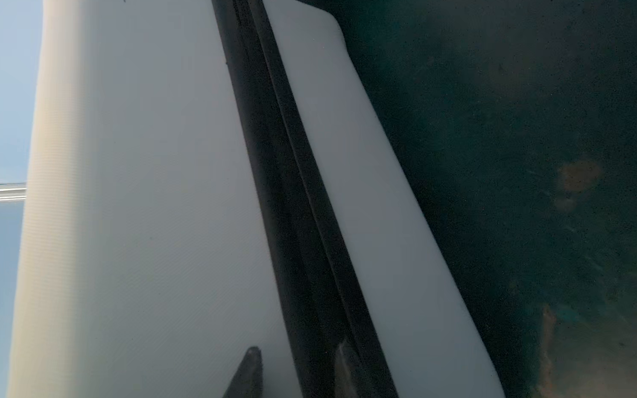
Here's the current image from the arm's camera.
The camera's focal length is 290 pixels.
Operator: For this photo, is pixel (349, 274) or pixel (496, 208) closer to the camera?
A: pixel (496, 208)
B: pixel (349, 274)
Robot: B
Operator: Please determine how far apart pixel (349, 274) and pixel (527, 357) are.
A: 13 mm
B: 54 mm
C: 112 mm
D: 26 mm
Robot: C
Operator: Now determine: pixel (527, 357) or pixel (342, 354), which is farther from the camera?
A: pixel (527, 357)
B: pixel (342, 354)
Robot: A
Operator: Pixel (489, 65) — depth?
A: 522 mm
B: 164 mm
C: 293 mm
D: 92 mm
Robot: B
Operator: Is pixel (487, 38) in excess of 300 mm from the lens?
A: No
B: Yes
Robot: A
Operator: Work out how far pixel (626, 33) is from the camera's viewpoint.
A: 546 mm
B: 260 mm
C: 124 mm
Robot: C
